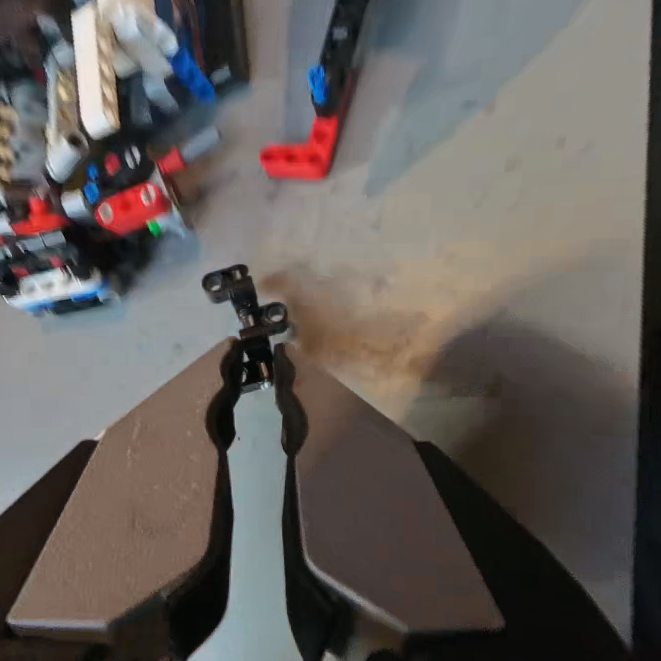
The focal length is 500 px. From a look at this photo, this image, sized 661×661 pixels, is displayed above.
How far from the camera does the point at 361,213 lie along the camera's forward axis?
169mm

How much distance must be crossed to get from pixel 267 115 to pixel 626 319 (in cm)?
13.1

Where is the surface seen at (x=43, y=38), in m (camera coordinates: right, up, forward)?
(-0.091, 0.090, 0.158)

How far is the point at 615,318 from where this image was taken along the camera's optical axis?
144 mm

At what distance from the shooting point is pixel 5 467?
0.553 ft

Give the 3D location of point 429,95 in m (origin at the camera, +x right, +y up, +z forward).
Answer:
(0.029, 0.072, 0.176)

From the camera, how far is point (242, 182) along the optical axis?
18.2cm

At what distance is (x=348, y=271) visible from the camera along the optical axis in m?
0.164

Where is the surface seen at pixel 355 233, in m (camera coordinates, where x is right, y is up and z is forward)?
(0.006, 0.029, 0.167)

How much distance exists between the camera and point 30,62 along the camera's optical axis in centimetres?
17.4

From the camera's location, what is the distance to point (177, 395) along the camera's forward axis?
104mm

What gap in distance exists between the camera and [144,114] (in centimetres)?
18.5

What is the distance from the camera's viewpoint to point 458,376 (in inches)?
5.79
